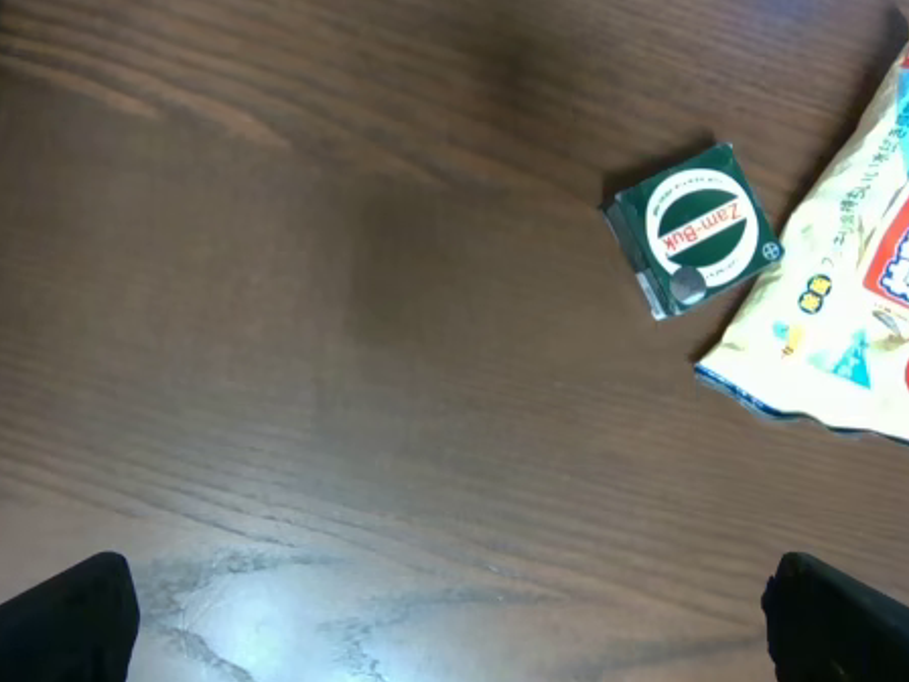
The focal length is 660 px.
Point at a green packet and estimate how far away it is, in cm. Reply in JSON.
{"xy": [686, 218], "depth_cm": 30.6}
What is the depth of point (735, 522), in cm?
32.4
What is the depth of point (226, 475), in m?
0.299
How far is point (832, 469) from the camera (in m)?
0.332
